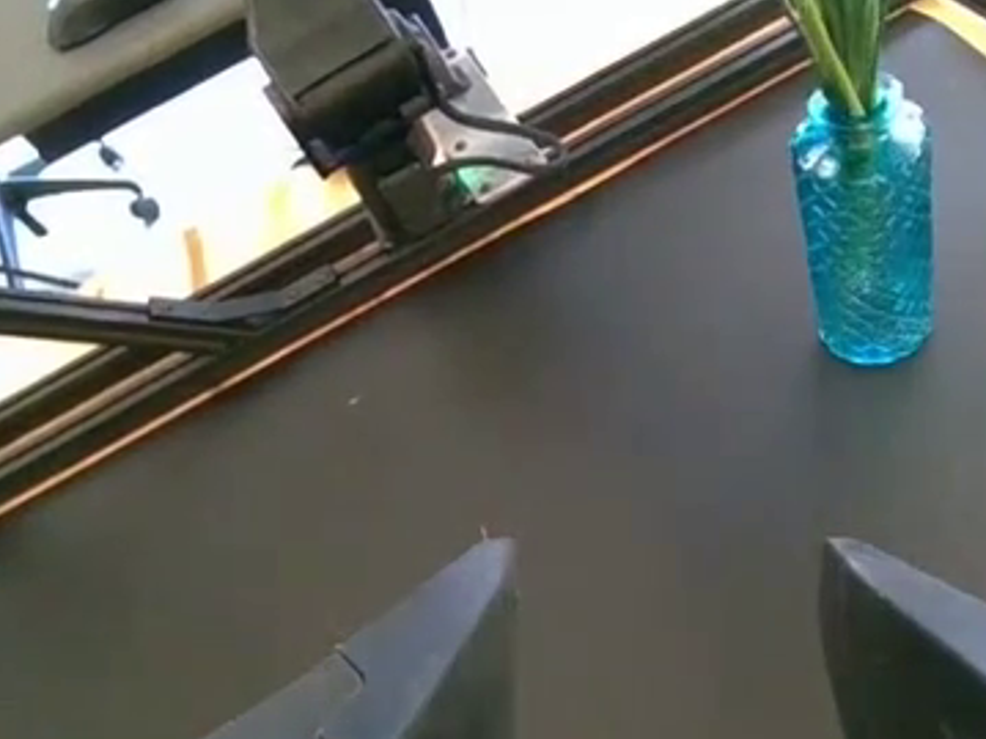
The remaining forward travel before the fingers are even with the blue vase is 0.260 m.
Centering the tool tip on the blue vase calls for a sideways translation of 0.086 m to the right.
Seen from the wrist camera, the blue vase sits off the gripper axis vertically, at 0.033 m up.
